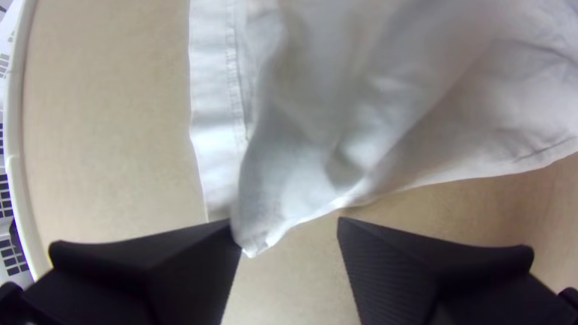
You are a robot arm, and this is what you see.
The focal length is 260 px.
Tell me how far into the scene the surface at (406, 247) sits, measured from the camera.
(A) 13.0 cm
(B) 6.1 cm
(B)
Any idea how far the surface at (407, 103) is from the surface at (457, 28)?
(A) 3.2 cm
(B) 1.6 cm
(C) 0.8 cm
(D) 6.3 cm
(D)
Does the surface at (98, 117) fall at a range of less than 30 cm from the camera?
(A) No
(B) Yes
(B)
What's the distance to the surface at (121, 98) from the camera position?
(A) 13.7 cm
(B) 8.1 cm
(A)
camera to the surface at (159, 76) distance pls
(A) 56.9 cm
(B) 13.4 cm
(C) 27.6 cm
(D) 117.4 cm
(B)
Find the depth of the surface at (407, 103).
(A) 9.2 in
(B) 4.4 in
(B)
